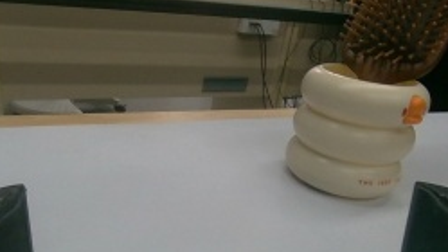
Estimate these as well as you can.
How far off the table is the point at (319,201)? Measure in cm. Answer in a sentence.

Its height is 0 cm.

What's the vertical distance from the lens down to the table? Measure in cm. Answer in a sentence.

It's 16 cm up.

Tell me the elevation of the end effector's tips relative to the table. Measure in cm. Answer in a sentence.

I'd estimate 10 cm.

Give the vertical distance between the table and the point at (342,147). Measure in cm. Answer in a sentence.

Its height is 5 cm.

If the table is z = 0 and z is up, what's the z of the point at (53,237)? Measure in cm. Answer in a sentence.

It's 0 cm up.

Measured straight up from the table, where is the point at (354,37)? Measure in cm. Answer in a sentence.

It's 13 cm up.

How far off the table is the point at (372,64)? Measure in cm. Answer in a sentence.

It's 11 cm up.

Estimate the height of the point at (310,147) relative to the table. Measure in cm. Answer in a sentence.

It's 4 cm up.

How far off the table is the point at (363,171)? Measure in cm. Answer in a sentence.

It's 3 cm up.

